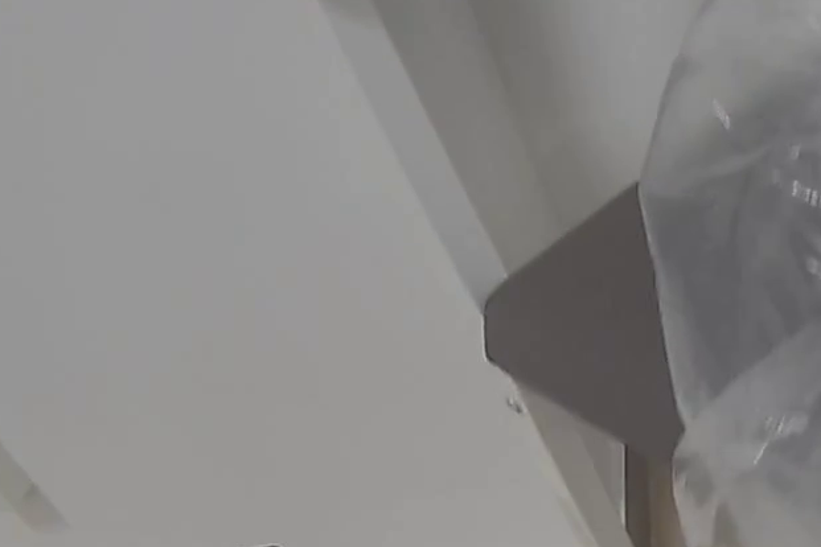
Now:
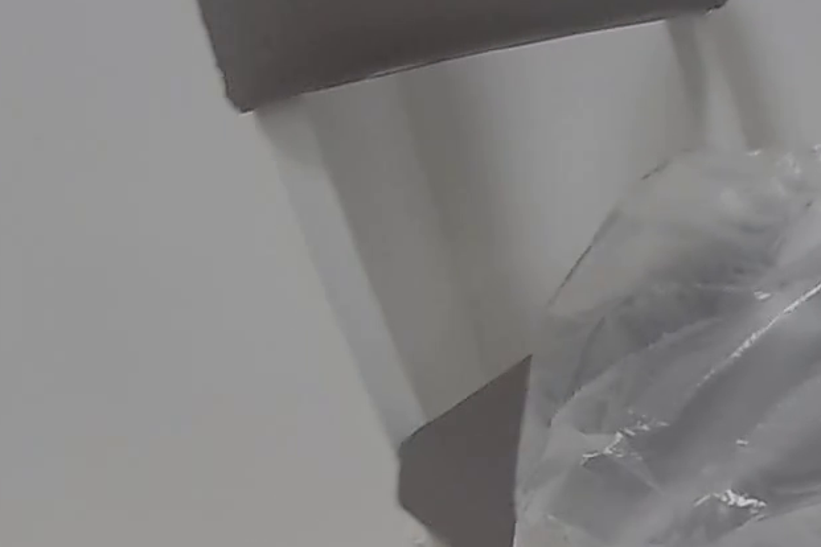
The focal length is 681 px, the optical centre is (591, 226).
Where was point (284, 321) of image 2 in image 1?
[356, 194]
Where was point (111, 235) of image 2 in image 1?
[173, 130]
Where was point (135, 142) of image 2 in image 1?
[185, 31]
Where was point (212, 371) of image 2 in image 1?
[289, 254]
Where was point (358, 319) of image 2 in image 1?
[430, 174]
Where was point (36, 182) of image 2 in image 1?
[92, 89]
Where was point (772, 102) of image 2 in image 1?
out of view
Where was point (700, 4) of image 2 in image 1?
out of view
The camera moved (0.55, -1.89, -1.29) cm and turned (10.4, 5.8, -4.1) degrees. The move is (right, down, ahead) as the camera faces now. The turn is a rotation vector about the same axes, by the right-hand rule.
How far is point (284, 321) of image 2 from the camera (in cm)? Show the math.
In image 1: (356, 194)
Lens distortion: too large to triangulate
Depth by eye ~ 41.1 cm
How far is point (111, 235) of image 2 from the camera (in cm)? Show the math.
In image 1: (173, 130)
Lens distortion: too large to triangulate
Depth by eye ~ 39.1 cm
